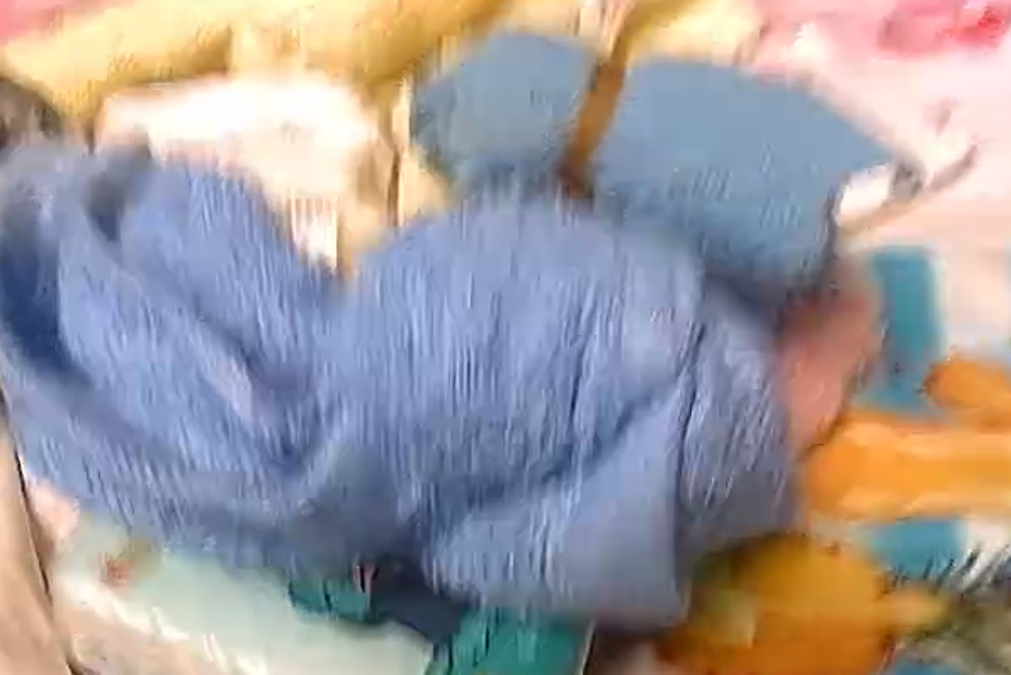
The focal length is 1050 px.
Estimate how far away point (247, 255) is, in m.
0.139
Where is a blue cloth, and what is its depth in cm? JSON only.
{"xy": [527, 405], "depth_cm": 13.0}
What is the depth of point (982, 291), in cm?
22.9
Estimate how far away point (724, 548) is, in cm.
19.0
